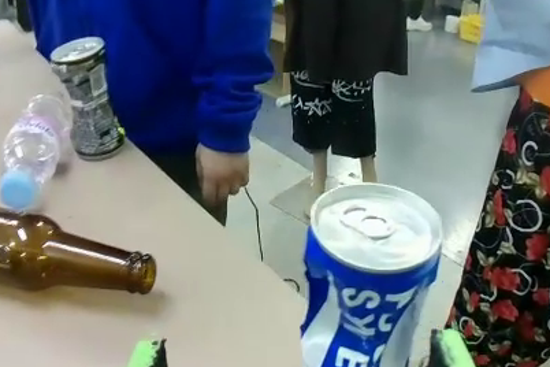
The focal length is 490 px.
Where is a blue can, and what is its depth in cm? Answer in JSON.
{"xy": [372, 255], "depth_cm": 17.8}
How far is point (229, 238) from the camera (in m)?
0.373
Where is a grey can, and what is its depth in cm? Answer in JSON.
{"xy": [80, 59], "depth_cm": 39.6}
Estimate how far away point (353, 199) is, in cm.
20.2
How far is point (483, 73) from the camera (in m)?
0.665
